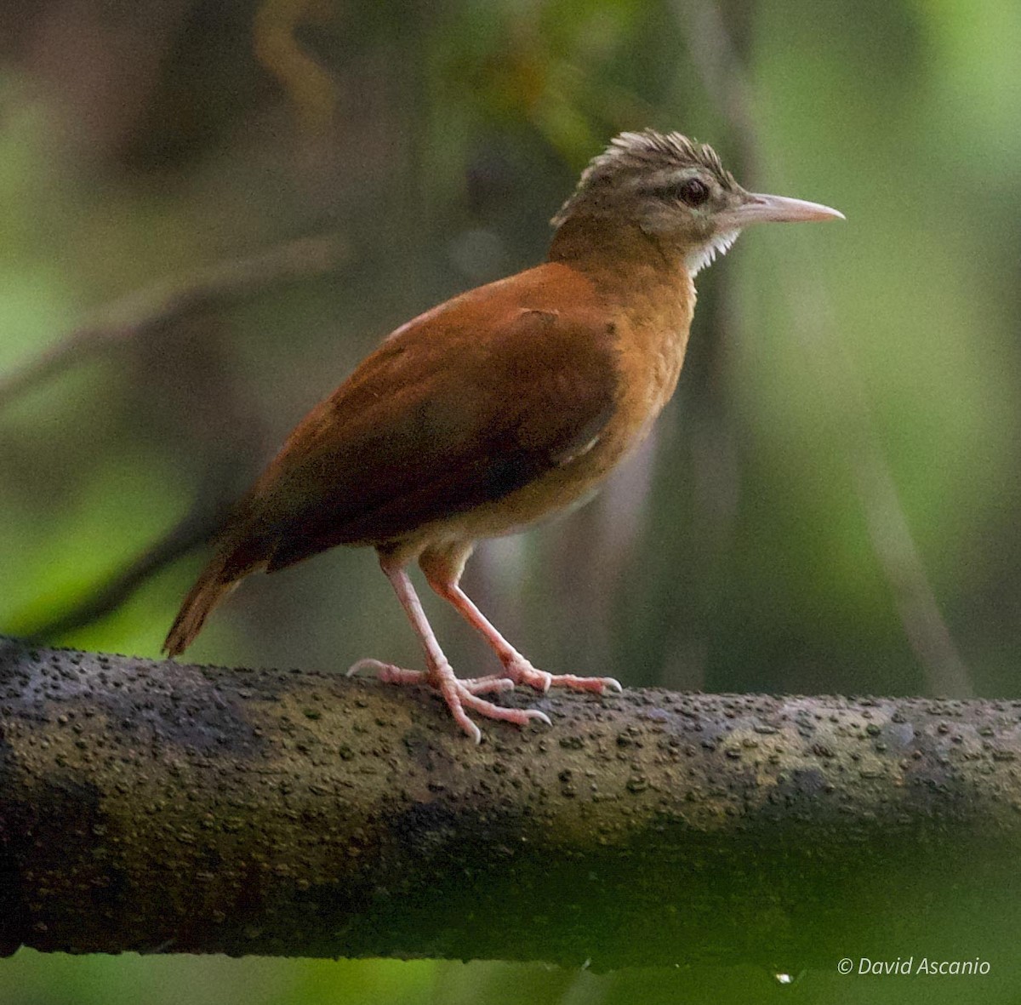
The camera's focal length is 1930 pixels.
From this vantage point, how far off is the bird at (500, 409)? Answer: 0.39 meters
